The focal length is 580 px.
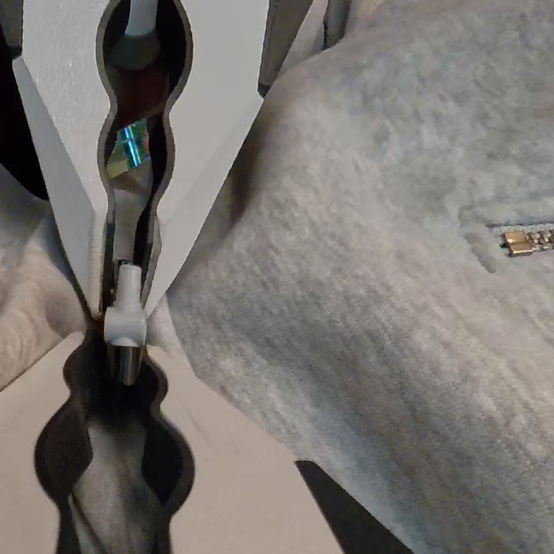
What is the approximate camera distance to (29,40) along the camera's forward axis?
0.150m

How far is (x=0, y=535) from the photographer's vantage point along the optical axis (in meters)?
0.066

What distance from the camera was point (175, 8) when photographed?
16.6 cm

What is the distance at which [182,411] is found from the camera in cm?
10.1

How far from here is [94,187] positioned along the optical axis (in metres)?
0.146

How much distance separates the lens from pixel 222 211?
7.89 inches

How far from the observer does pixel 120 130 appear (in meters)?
0.244

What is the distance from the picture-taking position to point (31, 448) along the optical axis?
8.3cm
